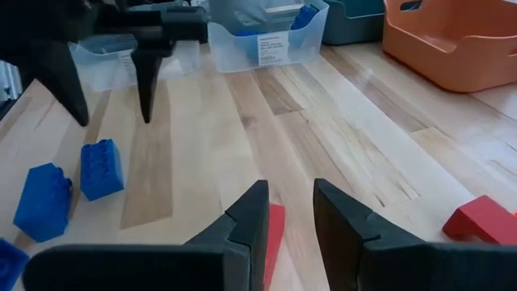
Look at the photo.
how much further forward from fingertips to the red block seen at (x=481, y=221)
About 5.7 cm
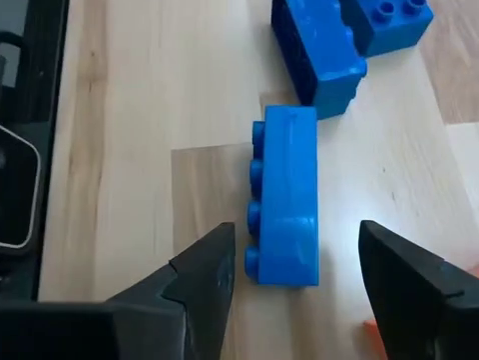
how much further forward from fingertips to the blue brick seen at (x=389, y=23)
About 7.0 cm
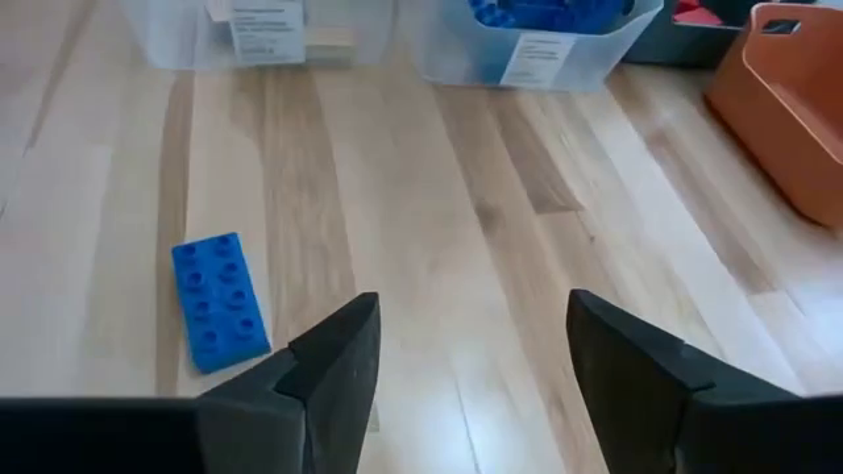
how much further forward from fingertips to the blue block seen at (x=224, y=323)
About 7.7 cm
